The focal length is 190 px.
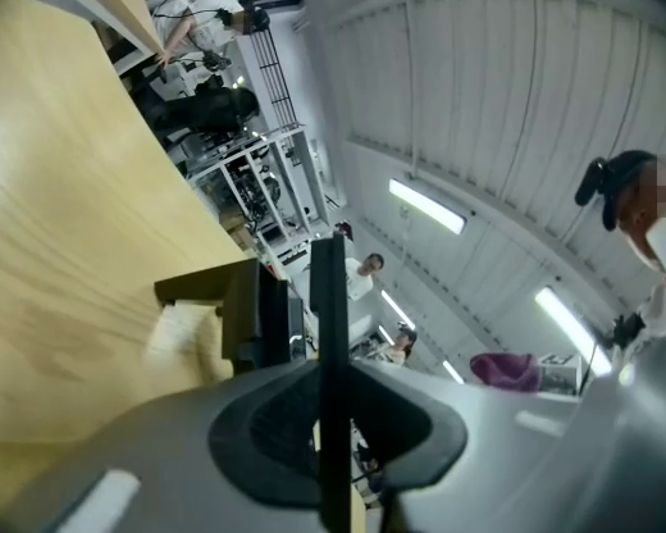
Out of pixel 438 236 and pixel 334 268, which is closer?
pixel 334 268

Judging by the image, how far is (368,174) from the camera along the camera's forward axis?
3317mm

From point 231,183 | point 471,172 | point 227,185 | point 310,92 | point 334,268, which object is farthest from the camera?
point 310,92

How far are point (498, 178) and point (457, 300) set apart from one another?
2030 millimetres

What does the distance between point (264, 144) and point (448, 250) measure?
2820mm

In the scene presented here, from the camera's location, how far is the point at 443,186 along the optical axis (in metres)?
1.89

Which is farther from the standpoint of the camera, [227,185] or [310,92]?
[310,92]

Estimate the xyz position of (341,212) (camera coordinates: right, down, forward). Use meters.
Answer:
(0.185, -1.197, 4.148)

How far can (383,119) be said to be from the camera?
2262 millimetres

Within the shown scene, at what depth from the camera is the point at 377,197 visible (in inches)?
136.85

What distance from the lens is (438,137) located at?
1748mm

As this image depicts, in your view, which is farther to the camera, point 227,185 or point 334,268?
point 227,185

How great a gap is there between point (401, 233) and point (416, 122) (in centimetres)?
191.7

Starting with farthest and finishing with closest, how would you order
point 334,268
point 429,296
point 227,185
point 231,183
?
point 429,296
point 227,185
point 231,183
point 334,268

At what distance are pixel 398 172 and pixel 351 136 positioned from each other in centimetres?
117.6

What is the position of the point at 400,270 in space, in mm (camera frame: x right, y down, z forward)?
(1451, 95, 4049)

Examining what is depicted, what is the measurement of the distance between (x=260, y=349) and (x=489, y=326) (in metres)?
3.36

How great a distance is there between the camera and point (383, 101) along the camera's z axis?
2.05m

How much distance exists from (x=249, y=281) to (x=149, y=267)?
114 millimetres

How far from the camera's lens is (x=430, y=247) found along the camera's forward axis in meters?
2.86

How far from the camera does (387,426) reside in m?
0.07

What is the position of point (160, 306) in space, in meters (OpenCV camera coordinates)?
(-0.142, 0.033, 0.126)

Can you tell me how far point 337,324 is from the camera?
0.10 m
